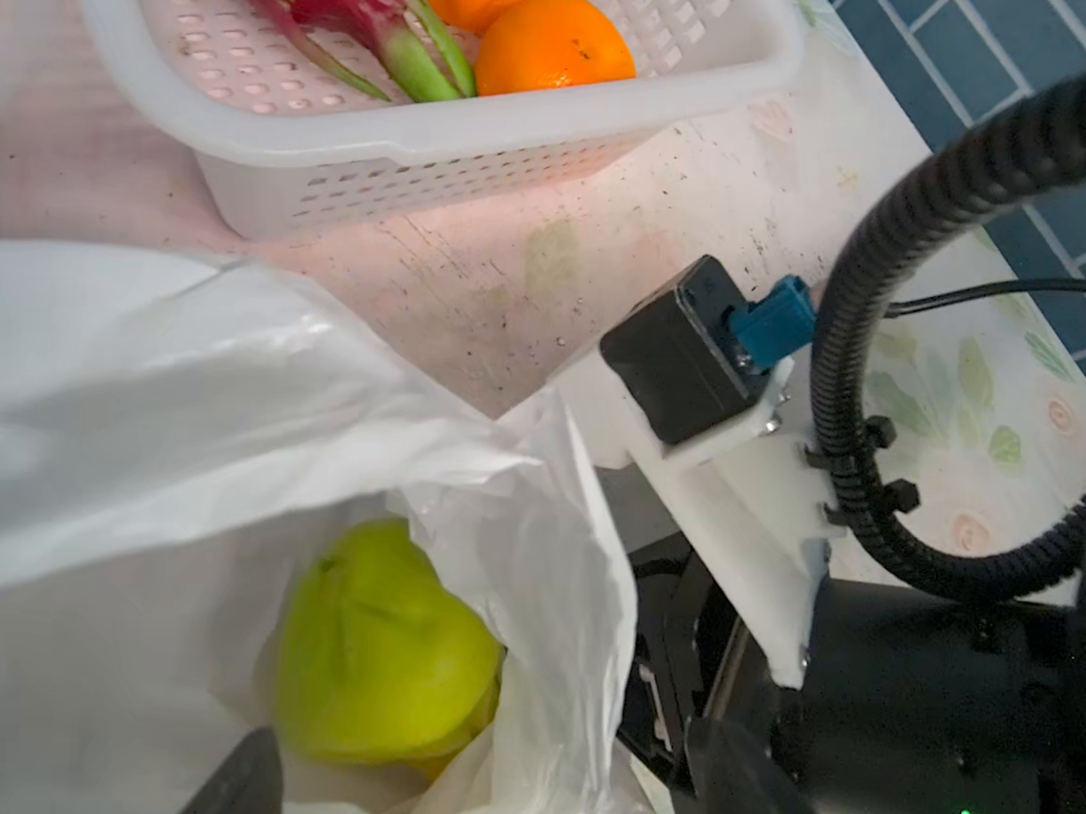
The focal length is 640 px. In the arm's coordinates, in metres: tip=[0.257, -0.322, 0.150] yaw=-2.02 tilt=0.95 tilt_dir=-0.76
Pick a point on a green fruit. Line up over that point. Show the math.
Green fruit: pixel (379, 653)
Spot straight below the gripper: (348, 734)
Offset right in the picture ≈ 0.005 m
Offset up in the picture ≈ 0.018 m
Picture right, in the arm's axes = (cos(yaw), sin(yaw)) = (cos(-2.02), sin(-2.02)) = (-0.434, -0.901)
Picture up, in the arm's axes = (-sin(yaw), cos(yaw)) = (0.901, -0.434)
Move = offset right × picture right + offset up × picture up = 0.005 × (-0.434, -0.901) + 0.018 × (0.901, -0.434) = (0.014, -0.012) m
Target = tip + move = (0.257, -0.322) + (0.014, -0.012) = (0.271, -0.334) m
Distance to move = √(0.014² + (-0.012)²) = 0.018 m
Lined up before the move (within 0.02 m)? 0.018 < 0.02, so yes
